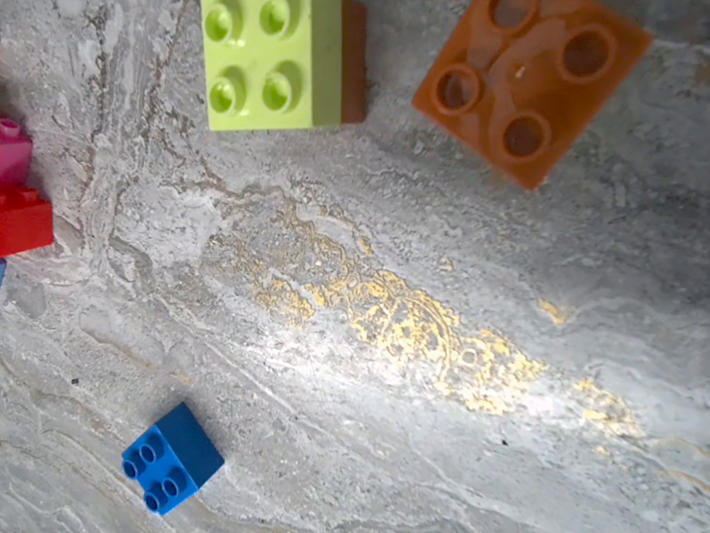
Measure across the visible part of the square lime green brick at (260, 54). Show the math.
Actual span: about 3.6 cm
Edges: (205, 57), (342, 50)
Span in the image = sqrt((342 - 205)^2 + (57 - 50)^2) = 137 px
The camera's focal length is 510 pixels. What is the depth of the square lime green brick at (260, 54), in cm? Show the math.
Distance = focal length * actual span / span in the image = 510 * 3.6 / 137 = 13.4 cm
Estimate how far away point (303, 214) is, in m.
0.175
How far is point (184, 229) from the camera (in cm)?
20.2
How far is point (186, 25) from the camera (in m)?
0.179
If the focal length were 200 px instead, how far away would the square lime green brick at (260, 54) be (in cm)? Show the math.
Distance = focal length * actual span / span in the image = 200 * 3.6 / 137 = 5.3 cm
